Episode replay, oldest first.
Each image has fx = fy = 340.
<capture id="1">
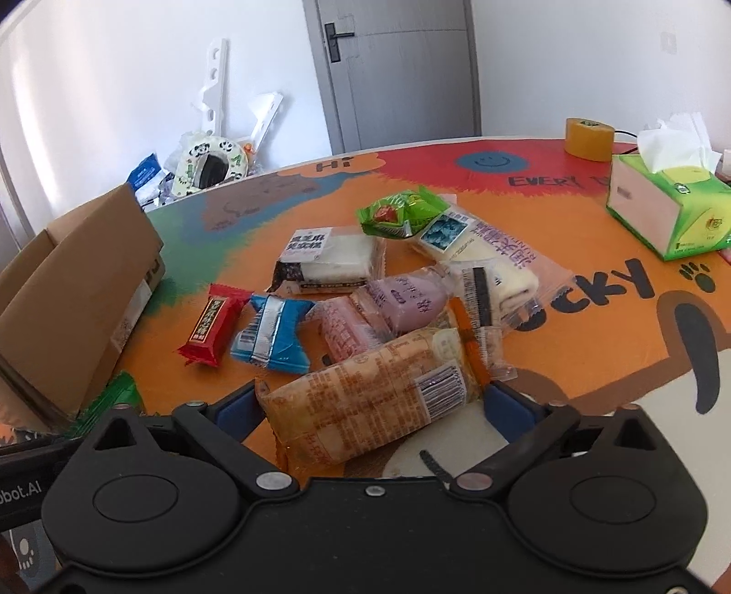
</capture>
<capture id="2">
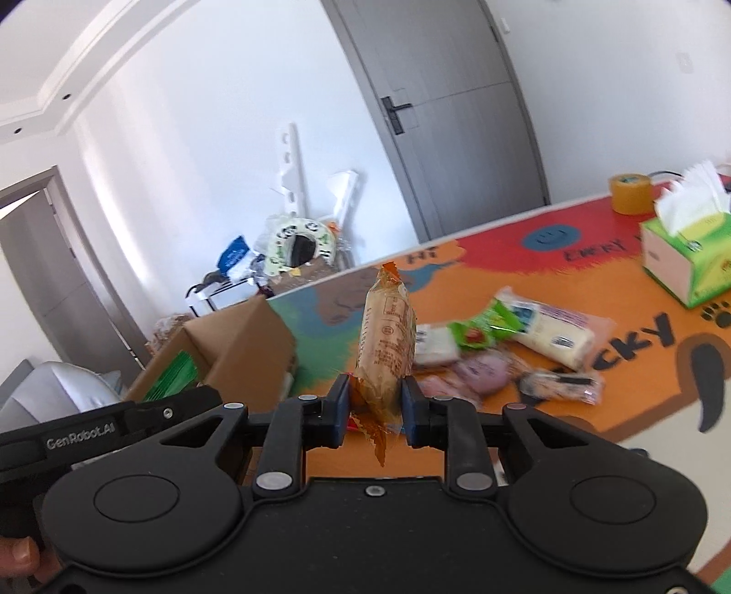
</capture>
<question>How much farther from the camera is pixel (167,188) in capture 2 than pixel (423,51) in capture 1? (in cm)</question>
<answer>49.2 cm</answer>
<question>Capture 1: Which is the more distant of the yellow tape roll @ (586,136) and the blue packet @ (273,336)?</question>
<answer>the yellow tape roll</answer>
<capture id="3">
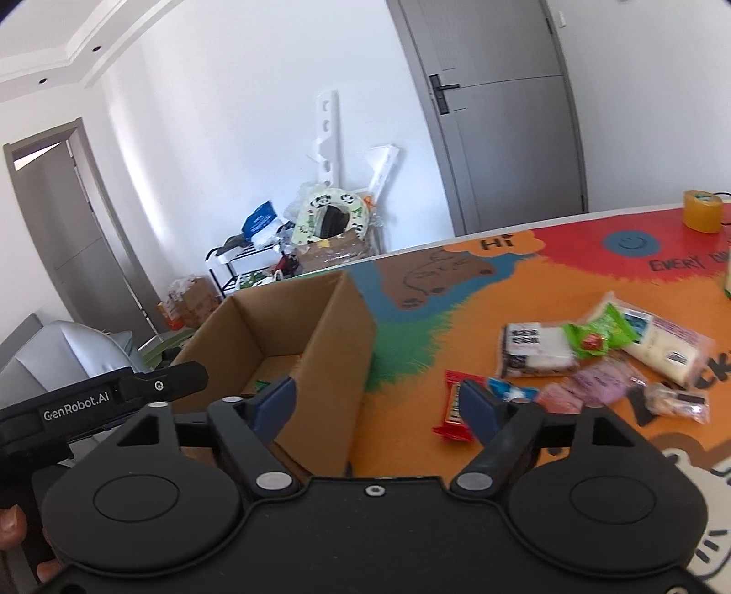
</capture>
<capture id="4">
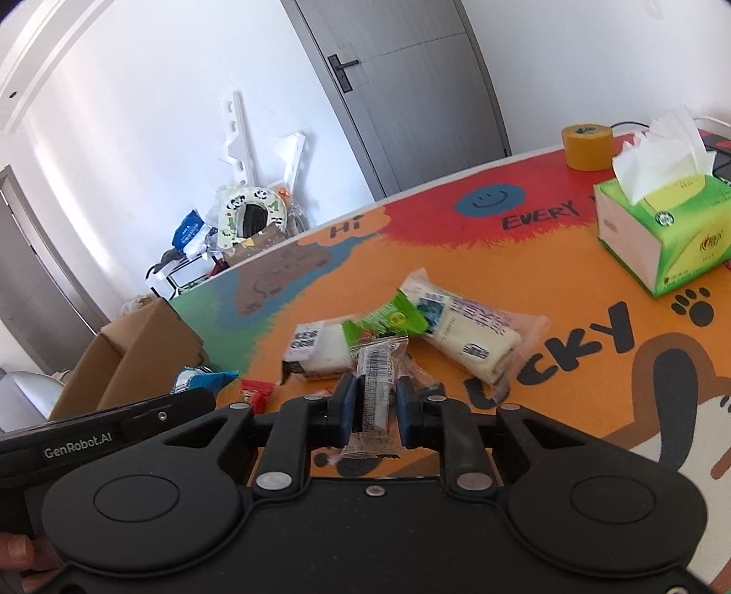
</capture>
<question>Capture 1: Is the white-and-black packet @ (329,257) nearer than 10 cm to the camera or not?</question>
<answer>no</answer>
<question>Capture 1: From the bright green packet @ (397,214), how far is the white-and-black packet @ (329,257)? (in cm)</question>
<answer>5.4 cm</answer>
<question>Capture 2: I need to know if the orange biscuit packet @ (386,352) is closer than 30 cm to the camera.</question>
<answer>yes</answer>
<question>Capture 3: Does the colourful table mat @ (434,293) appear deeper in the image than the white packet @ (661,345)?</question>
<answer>yes</answer>
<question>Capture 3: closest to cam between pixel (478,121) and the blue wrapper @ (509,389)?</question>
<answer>the blue wrapper @ (509,389)</answer>
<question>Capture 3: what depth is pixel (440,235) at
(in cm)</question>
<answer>199.7 cm</answer>
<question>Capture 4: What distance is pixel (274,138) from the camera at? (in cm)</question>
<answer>167.5 cm</answer>
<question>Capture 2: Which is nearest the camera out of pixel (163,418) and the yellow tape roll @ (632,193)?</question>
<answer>pixel (163,418)</answer>
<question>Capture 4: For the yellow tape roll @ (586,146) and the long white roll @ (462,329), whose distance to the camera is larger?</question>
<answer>the yellow tape roll</answer>
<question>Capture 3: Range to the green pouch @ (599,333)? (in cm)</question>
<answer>24.0 cm</answer>
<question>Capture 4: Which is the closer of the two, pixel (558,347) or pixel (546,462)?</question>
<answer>pixel (546,462)</answer>
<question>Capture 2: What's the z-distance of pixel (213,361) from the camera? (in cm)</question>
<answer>44.0 cm</answer>
